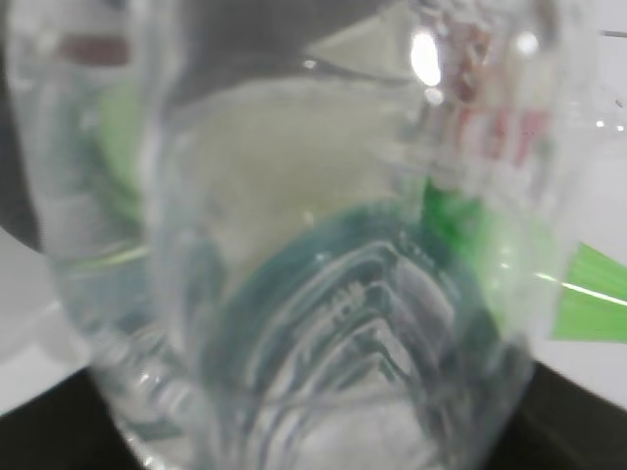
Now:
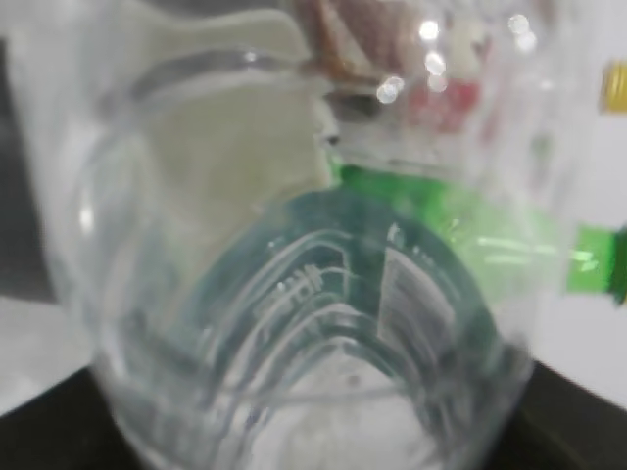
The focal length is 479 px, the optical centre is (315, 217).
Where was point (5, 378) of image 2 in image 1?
[27, 320]
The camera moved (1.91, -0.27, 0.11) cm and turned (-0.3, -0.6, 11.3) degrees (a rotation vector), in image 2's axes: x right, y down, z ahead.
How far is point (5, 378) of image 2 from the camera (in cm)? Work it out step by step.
Same point in image 1: (27, 320)
Lens distortion: small
Without the rotation = (27, 320) rotated by (0.3, 0.6, -11.3) degrees = (59, 370)
Disparity in x = 59 - 5 = 54 px
Pixels from centre = 59 - 315 = -256 px
Depth = (focal length × move right - pixels from centre × move ahead) / disparity = (479 × 1.91 - (-256) × 0.11) / 54 = (914.89 - (-28.16)) / 54 = 943.05 / 54 = 17.5 cm
